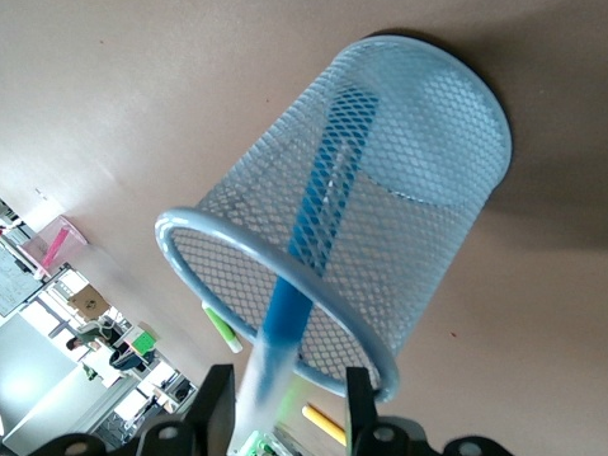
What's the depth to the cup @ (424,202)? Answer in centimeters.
14.1

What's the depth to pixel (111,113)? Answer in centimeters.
41.2

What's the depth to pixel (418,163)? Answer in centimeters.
14.1

